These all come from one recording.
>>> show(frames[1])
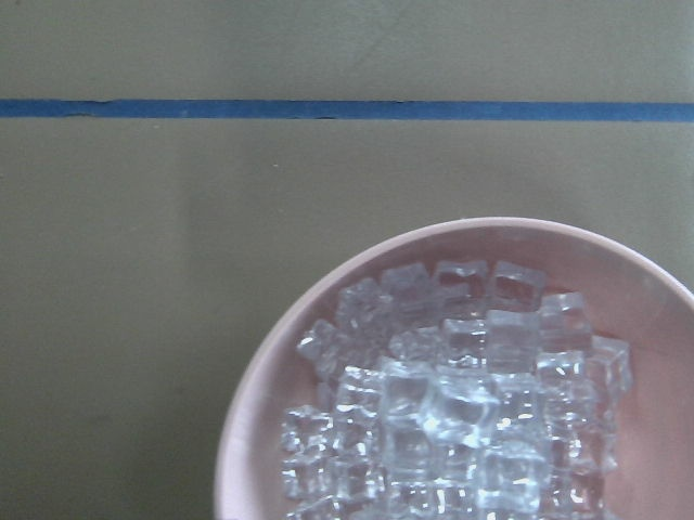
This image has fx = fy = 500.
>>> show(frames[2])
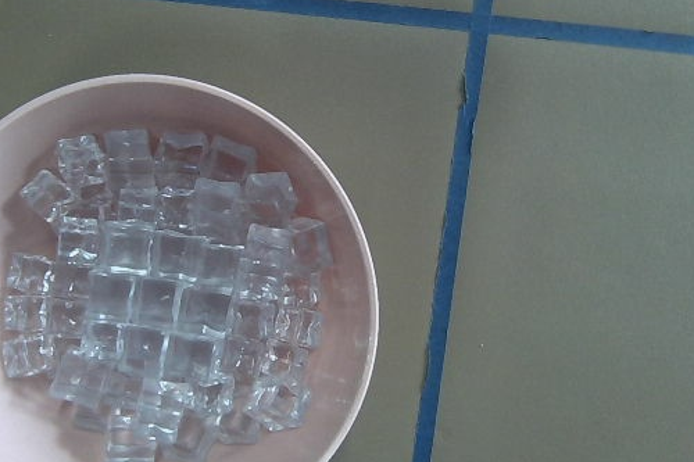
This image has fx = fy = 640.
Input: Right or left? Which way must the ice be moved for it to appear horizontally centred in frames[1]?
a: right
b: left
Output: b
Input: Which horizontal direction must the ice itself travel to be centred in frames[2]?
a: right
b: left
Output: a
